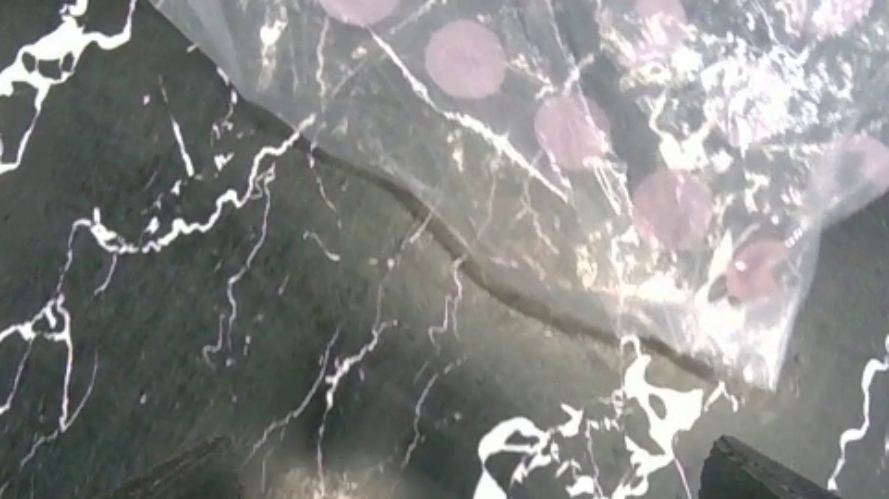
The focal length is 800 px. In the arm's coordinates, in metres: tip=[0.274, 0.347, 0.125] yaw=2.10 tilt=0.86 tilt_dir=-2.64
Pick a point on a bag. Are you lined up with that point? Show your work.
Bag: at (642, 78)
Going straight down, the gripper lands at: (457, 406)
Error right in the image ≈ 0.059 m
Error up in the image ≈ 0.105 m
Image right, in the arm's axes = (cos(yaw), sin(yaw)) = (cos(2.10), sin(2.10)) = (-0.505, 0.863)
Image up, in the arm's axes = (-sin(yaw), cos(yaw)) = (-0.863, -0.505)
Move = error right × image right + error up × image up = 0.059 × (-0.505, 0.863) + 0.105 × (-0.863, -0.505) = (-0.120, -0.002) m
New position = tip + move = (0.274, 0.347) + (-0.120, -0.002) = (0.154, 0.345) m
Length of the move = √((-0.120)² + (-0.002)²) = 0.120 m
Lined up (within 0.02 m)? 0.120 ≥ 0.02, so no
